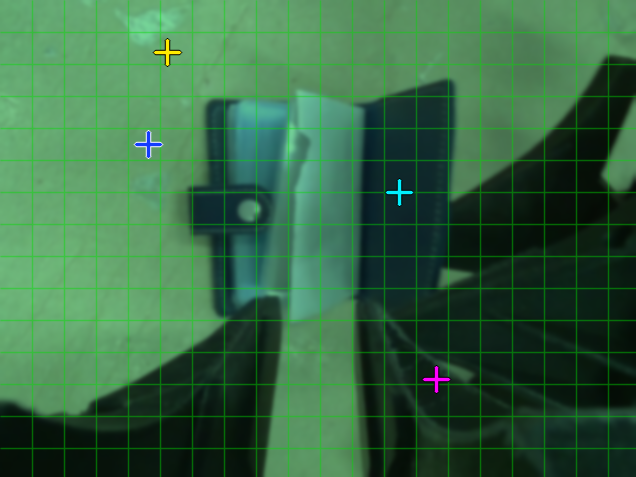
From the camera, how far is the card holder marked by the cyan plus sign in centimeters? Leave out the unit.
20.7
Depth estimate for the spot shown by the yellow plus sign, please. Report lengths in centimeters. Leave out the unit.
21.5
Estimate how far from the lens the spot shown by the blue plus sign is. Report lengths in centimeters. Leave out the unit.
21.8
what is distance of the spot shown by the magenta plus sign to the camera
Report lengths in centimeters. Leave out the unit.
8.5
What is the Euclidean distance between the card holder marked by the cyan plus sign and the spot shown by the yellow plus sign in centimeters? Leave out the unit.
11.9
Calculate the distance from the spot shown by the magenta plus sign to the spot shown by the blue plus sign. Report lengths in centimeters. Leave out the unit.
17.7
